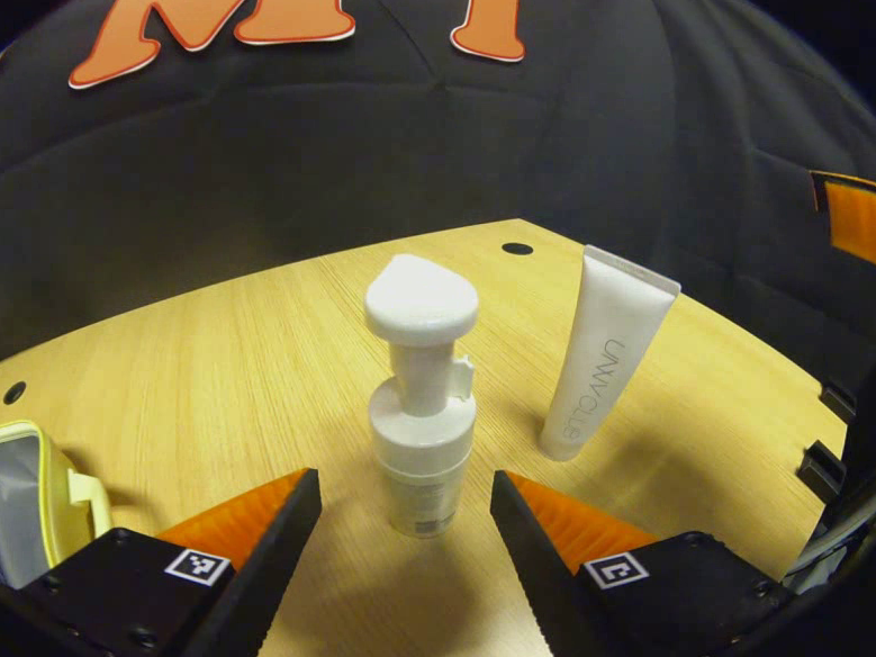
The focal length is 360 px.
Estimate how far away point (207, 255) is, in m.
0.470
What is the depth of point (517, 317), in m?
0.402
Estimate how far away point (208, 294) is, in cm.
47.6
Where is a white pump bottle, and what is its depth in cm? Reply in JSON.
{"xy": [422, 299], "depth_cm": 9.3}
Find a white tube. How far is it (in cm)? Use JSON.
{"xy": [626, 294], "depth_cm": 14.2}
